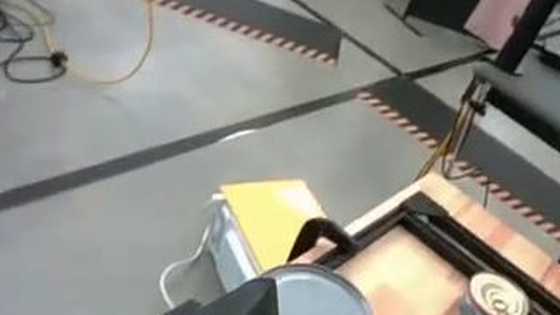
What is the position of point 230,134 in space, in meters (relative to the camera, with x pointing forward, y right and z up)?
(2.391, -0.190, 0.093)

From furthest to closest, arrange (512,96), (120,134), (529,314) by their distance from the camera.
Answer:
(120,134) > (512,96) > (529,314)

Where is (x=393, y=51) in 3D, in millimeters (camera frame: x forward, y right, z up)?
(3516, 718, 669)

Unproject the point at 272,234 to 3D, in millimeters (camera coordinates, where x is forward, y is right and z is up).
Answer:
(1604, -17, -218)

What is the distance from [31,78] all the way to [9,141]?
0.40 metres

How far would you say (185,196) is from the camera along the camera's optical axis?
2.03 m

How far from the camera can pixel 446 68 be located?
354.4cm

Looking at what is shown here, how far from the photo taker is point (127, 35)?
2793 millimetres

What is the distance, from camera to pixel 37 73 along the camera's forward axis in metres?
2.38

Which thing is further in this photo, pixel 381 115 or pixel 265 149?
pixel 381 115

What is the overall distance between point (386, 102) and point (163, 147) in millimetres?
1268

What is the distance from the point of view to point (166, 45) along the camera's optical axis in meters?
2.82

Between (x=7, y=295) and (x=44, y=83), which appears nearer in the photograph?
(x=7, y=295)

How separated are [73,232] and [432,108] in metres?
1.99

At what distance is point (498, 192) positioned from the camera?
2518mm

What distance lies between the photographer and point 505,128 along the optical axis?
10.043ft

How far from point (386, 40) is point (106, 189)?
2.24m

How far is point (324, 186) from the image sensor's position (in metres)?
2.27

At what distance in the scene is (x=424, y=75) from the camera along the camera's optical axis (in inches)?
132.90

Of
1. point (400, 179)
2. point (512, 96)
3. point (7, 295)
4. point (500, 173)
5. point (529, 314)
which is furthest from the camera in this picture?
point (500, 173)

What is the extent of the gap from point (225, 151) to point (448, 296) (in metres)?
1.63

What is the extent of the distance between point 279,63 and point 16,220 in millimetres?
1582

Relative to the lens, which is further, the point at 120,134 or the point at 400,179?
the point at 400,179
